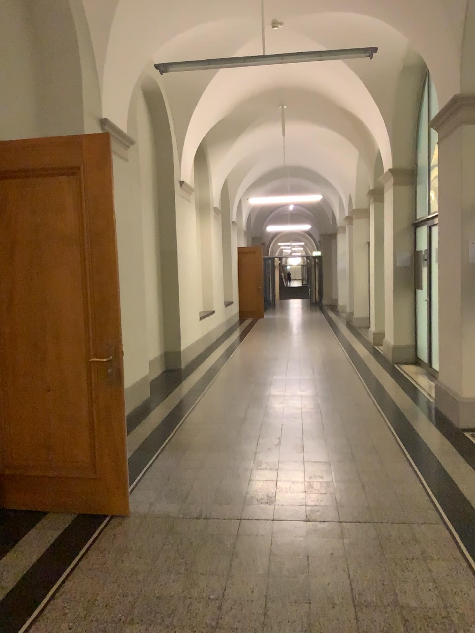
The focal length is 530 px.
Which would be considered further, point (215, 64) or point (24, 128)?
point (24, 128)

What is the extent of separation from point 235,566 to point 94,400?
51.1 inches

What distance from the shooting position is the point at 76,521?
324 centimetres

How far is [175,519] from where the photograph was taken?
3.25 metres

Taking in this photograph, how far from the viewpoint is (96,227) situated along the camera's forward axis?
320 cm

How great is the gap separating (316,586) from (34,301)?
2.30 m

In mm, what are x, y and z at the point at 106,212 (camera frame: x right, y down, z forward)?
(-798, -616, 3199)

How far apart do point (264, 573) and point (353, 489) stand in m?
1.16

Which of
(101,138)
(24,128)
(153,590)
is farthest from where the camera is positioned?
(24,128)

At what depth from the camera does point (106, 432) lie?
3277 millimetres

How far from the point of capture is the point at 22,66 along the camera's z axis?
14.8 feet

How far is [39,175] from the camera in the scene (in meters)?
3.27

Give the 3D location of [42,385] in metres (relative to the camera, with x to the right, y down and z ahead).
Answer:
(-1.25, 0.45, 3.38)

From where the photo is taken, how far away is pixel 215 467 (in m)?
4.10

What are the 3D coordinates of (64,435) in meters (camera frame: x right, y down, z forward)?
(-1.11, 0.77, 3.38)

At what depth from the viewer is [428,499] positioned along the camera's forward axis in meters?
3.43

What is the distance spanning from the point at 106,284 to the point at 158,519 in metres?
1.47

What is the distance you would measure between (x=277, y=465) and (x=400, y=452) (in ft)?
3.36

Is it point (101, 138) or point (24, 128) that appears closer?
point (101, 138)

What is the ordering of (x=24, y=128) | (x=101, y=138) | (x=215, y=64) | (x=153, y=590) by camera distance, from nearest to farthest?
(x=153, y=590) < (x=101, y=138) < (x=215, y=64) < (x=24, y=128)

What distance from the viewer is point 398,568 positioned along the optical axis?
2.66m

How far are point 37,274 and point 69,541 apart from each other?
1.60 meters

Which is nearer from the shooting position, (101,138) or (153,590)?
(153,590)
